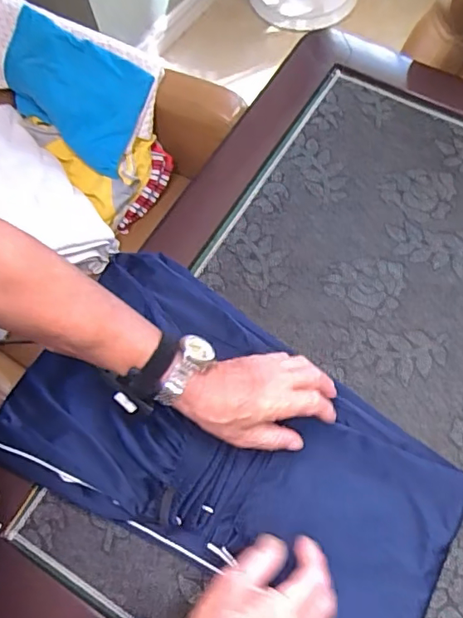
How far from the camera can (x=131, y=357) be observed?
485 millimetres

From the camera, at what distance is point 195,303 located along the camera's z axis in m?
0.665

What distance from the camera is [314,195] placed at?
73.9 centimetres

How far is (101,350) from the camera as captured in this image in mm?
481

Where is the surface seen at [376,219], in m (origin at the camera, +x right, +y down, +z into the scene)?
(0.202, -0.124, 0.719)

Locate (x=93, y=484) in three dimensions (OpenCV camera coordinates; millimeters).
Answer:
(-147, 188, 570)

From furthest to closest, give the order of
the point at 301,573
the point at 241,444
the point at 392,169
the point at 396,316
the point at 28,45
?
the point at 28,45
the point at 392,169
the point at 396,316
the point at 241,444
the point at 301,573

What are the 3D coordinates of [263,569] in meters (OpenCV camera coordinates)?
(0.029, 0.232, 0.468)

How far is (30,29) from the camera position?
899 millimetres

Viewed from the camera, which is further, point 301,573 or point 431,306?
point 431,306

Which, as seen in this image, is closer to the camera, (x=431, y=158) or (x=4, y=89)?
(x=431, y=158)

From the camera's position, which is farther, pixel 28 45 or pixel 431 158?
pixel 28 45

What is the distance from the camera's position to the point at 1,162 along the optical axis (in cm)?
99.5

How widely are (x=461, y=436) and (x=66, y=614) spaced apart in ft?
1.550

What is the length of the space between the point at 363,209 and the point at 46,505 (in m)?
0.545

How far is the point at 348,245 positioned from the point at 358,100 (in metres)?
0.257

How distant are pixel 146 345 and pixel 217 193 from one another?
659 mm

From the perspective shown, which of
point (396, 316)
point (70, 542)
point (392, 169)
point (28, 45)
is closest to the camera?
point (70, 542)

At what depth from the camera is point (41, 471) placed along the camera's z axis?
1.902 feet

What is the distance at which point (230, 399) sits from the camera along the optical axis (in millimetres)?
509

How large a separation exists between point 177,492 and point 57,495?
0.484ft

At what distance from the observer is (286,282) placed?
0.692 metres

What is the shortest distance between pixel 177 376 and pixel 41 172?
666 millimetres
